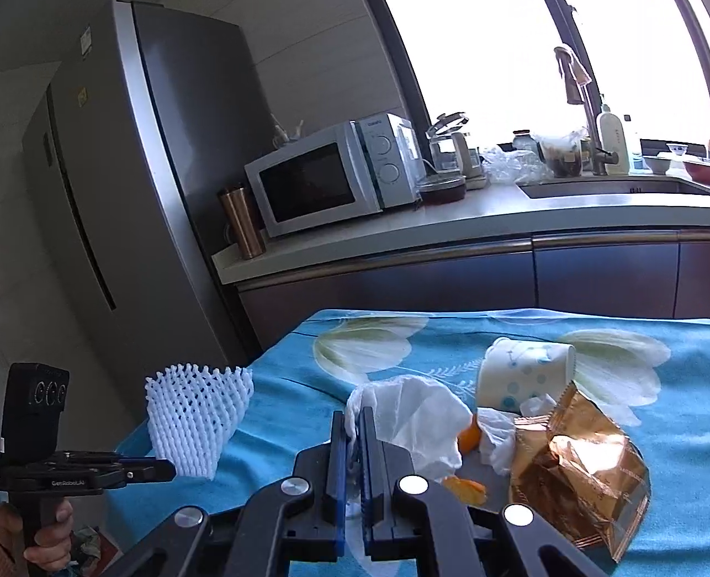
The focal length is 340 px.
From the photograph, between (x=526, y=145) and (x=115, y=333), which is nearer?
(x=526, y=145)

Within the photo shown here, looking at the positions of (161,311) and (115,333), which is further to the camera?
(115,333)

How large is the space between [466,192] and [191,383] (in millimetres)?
857

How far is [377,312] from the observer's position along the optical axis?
503 millimetres

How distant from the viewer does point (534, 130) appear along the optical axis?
0.928 meters

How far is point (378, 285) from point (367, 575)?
59.4 centimetres

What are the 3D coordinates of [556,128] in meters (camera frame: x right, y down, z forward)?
(0.622, -0.526, 0.842)

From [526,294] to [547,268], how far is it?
0.069m

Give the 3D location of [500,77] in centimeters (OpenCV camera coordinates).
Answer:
(51.8, -78.8, 97.8)

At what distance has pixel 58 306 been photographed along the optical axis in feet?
3.623

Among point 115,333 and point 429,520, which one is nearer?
point 429,520

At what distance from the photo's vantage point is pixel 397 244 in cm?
66.8

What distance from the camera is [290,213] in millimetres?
958

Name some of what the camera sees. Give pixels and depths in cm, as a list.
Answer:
- white tissue (413, 419): 13.9 cm

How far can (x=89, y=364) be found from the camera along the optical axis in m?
1.207

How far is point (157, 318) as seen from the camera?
907mm

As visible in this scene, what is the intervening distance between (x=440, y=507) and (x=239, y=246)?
88.2cm

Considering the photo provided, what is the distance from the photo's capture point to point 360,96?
1087 millimetres
